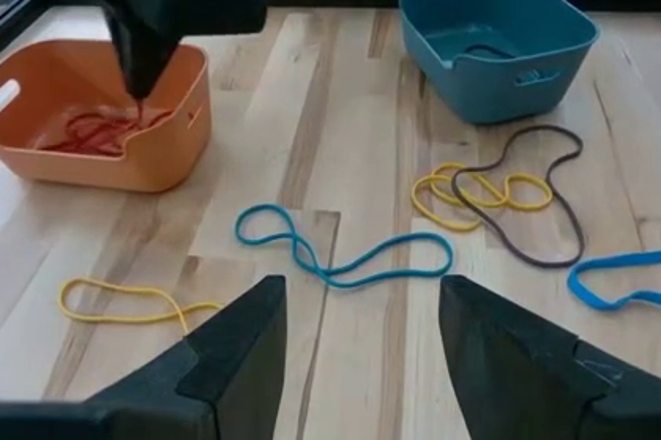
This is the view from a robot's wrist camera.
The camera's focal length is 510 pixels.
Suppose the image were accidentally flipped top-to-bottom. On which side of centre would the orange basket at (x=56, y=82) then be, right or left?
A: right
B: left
B
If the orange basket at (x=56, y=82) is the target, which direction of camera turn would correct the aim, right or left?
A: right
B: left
B
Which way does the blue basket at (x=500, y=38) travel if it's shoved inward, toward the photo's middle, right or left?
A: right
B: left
B
